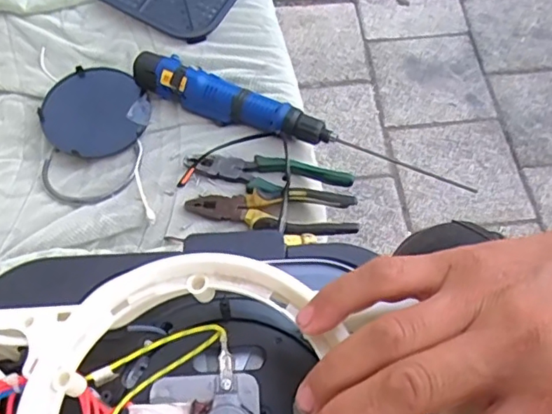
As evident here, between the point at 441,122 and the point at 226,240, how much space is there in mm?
853

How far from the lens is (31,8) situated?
0.767 m

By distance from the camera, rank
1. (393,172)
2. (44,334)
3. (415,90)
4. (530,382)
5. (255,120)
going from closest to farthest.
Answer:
(530,382) < (44,334) < (255,120) < (393,172) < (415,90)

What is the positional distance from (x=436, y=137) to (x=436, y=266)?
37.52 inches

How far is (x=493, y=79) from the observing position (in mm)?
1209

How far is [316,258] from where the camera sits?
0.415 metres

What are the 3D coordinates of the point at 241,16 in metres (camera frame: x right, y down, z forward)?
(-0.048, -0.262, 0.771)

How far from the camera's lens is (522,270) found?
236 millimetres

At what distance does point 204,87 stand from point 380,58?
641 millimetres

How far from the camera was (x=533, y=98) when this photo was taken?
119.0cm

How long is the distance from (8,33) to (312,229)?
51.0cm

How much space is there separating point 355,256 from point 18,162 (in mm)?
488

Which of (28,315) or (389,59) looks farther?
(389,59)

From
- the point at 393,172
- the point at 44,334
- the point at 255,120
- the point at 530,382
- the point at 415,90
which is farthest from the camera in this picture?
the point at 415,90

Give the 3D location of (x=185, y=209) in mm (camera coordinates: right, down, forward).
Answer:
(-106, 3, 642)

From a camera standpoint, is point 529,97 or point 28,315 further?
point 529,97

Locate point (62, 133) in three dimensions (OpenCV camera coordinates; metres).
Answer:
(-0.279, -0.096, 0.713)

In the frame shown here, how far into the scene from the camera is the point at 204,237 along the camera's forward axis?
1.387ft

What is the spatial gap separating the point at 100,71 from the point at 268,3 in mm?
253

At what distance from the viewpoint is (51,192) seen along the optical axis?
2.197 ft

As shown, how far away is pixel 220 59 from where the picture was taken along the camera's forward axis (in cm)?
74.5

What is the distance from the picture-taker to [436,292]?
0.781ft

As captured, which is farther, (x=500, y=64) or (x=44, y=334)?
(x=500, y=64)
